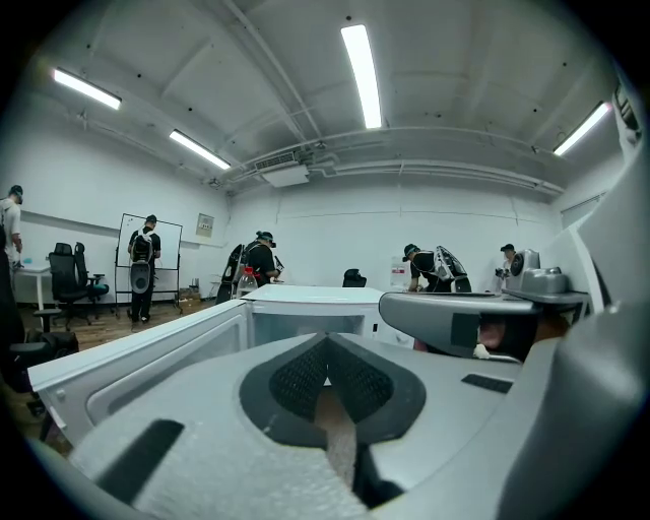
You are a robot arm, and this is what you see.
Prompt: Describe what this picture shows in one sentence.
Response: A wide-angle view over a gripper shows a white room with ceiling lights, white furniture or appliances, and several people in dark caps.

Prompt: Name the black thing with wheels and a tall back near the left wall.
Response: An office chair

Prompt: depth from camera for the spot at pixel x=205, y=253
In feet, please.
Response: 10.8

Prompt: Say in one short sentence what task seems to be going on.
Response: Several people wearing backpack-like gear seem to be working at different spots around a room.

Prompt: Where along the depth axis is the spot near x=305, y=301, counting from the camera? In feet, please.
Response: 1.2

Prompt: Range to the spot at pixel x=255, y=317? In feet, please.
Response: 1.2

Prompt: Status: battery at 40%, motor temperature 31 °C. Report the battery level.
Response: 40%

